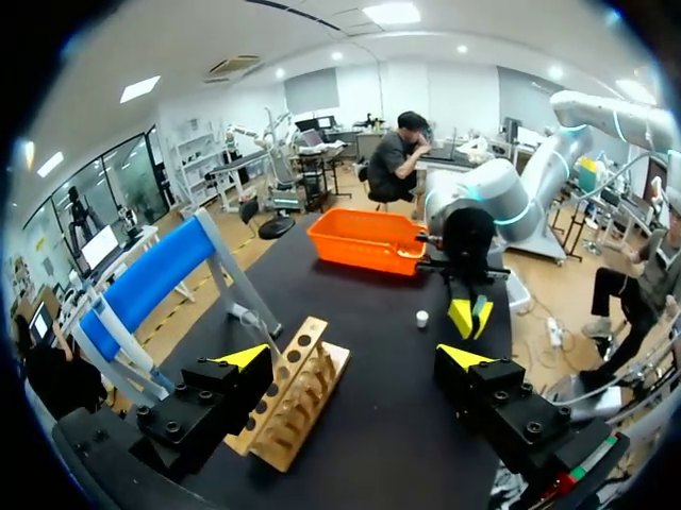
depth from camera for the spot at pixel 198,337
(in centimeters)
I'd say 42.6 centimeters.
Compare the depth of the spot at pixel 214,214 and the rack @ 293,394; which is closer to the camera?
The rack @ 293,394, by the look of it.
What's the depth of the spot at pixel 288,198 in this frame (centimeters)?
I'd say 262.7 centimeters.
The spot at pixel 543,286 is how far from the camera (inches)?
The depth is 54.2 inches.
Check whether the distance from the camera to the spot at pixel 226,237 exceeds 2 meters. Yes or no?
Yes
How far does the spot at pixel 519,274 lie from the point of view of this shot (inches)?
Maybe 59.6 inches.
